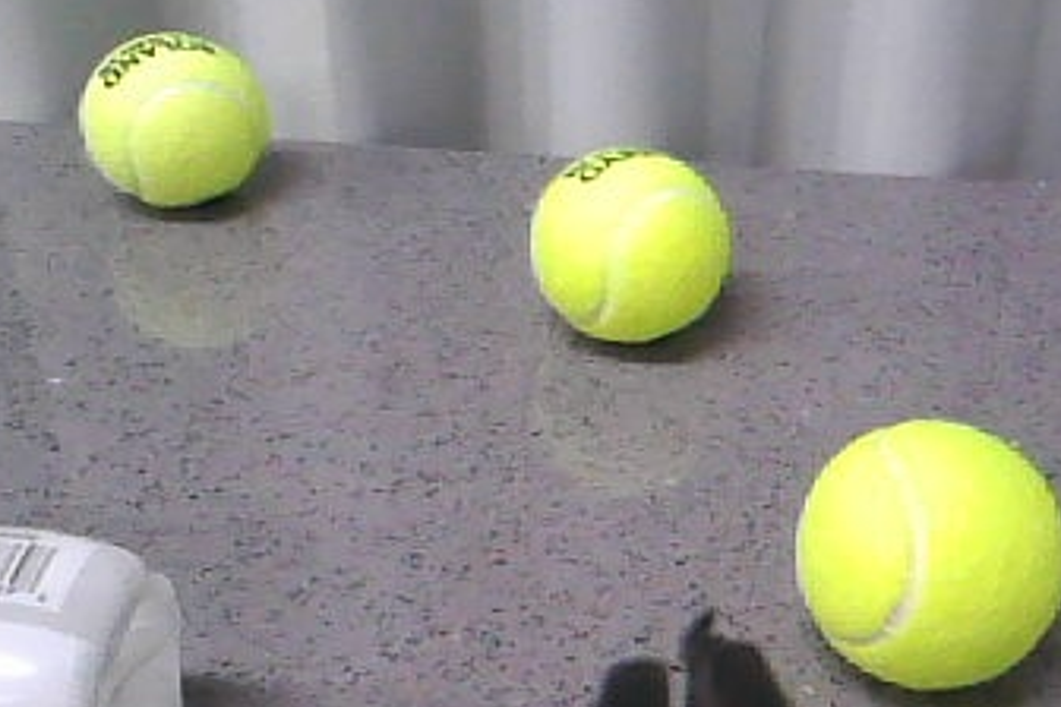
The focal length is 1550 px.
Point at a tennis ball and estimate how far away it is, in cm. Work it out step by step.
Location: (933, 534)
Edge pixels: (890, 426), (974, 680)
Size in pixels = √((974 - 890)² + (680 - 426)²) = 268 px
Actual size ≈ 6.5 cm
Distance = focal length × actual size / size in pixels = 1550 × 6.5 / 268 = 37.6 cm
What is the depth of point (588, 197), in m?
0.510
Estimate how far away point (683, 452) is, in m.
0.485
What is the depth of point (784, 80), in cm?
68.3
